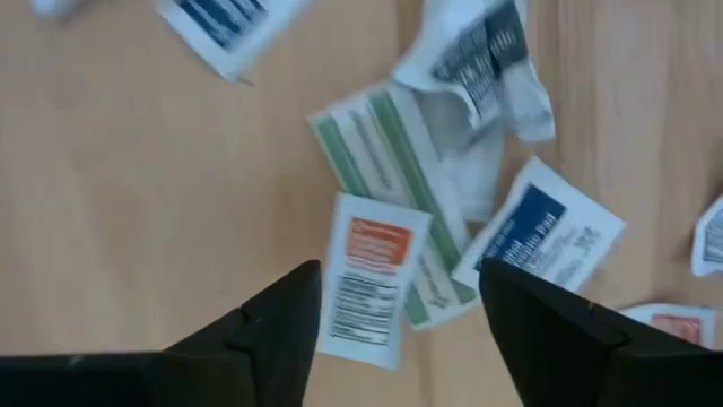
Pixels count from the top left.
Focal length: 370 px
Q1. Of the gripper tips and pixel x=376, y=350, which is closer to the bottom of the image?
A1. pixel x=376, y=350

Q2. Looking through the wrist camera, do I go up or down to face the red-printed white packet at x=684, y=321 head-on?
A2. down

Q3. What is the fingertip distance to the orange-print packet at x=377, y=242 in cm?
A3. 2.5

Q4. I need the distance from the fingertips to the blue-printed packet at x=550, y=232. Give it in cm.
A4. 6.4

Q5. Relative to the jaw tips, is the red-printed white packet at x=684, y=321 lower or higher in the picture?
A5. lower

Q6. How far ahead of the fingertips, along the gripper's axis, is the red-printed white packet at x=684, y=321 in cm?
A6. 2.3

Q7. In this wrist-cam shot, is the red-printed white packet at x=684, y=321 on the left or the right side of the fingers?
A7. right

